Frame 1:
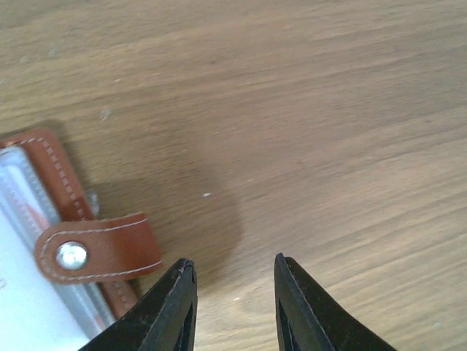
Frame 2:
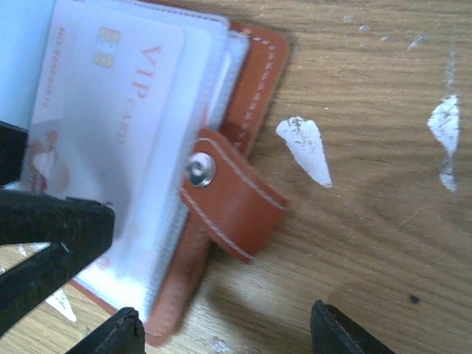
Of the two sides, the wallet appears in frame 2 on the left.
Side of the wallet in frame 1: left.
